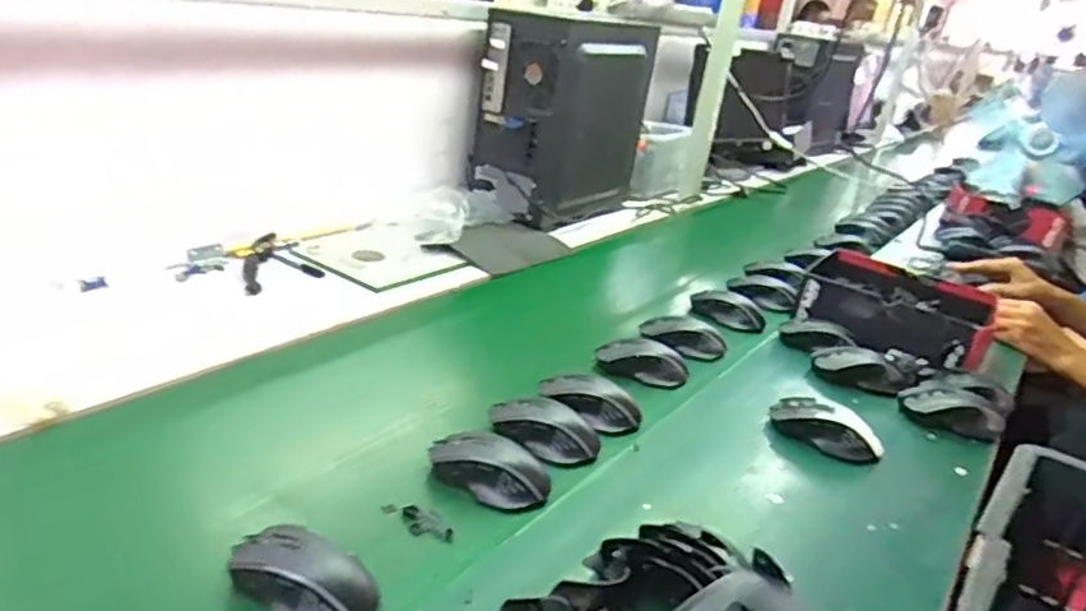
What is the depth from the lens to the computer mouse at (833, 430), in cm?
83.5
